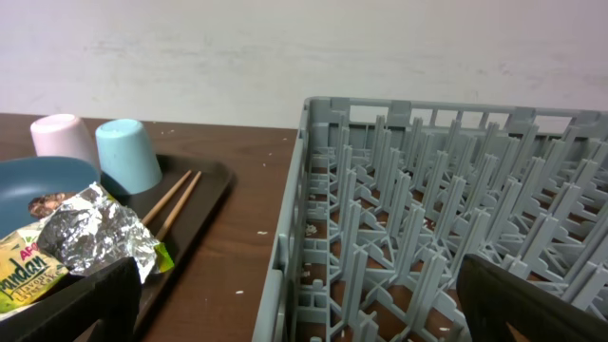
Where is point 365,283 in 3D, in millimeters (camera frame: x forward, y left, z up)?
(279, -58, -103)

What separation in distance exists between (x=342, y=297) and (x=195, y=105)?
0.483m

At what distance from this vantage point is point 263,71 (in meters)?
0.569

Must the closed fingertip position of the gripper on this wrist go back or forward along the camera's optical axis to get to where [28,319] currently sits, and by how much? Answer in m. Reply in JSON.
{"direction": "back", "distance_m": 0.036}

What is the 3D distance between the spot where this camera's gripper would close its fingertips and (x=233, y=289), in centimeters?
21.8

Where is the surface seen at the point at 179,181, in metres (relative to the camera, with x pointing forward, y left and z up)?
(0.423, 0.168, -0.017)

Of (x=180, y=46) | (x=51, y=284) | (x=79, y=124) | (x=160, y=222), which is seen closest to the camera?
(x=51, y=284)

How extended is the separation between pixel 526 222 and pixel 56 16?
80.7 centimetres

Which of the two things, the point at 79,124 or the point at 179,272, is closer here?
the point at 179,272

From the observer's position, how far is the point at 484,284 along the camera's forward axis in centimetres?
8.0

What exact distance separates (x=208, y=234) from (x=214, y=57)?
1.165ft

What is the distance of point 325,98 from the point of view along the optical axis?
0.458 m

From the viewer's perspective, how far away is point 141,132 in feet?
1.288

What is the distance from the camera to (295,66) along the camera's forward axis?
1.836ft

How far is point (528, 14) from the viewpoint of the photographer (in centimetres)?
48.9

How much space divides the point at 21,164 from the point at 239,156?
28.2cm

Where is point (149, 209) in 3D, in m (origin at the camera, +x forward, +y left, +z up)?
(0.380, 0.187, -0.049)

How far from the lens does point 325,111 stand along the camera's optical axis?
0.456 m

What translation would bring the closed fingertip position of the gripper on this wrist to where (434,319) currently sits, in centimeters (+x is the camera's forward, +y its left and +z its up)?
(16.3, -11.3, -9.2)

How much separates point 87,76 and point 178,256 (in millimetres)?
496

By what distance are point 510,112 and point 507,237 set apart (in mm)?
206

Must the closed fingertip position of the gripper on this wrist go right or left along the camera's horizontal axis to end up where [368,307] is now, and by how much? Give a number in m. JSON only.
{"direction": "right", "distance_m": 0.059}

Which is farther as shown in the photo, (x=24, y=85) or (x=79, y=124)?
(x=24, y=85)

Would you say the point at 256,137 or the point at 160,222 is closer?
the point at 160,222

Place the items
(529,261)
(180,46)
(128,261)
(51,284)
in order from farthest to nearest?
(180,46) > (529,261) > (51,284) > (128,261)

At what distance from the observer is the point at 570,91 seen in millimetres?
537

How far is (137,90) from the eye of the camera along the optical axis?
60.8 centimetres
